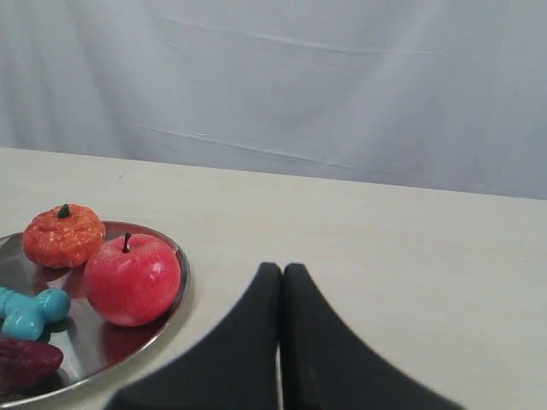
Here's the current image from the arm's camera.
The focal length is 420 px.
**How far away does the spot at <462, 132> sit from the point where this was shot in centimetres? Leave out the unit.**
101.0

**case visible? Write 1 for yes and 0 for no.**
0

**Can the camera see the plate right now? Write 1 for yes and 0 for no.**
1

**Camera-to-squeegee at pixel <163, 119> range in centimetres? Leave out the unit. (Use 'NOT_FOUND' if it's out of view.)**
NOT_FOUND

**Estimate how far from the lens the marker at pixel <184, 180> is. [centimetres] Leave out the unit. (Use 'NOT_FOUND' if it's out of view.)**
NOT_FOUND

